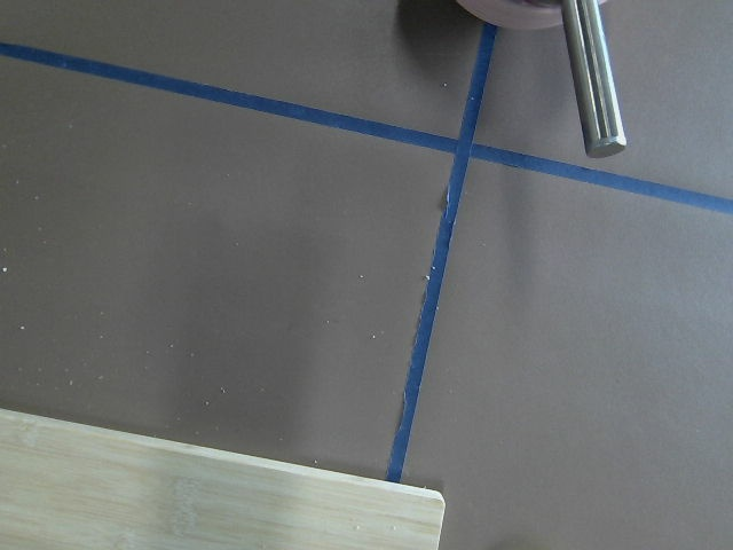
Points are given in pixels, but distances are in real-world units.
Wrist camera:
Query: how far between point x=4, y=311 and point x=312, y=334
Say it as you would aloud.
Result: twenty-two centimetres
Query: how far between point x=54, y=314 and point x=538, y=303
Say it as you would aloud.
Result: thirty-four centimetres
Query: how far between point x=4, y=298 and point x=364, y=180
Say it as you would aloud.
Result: twenty-seven centimetres
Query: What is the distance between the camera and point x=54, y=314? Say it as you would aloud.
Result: thirty-seven centimetres
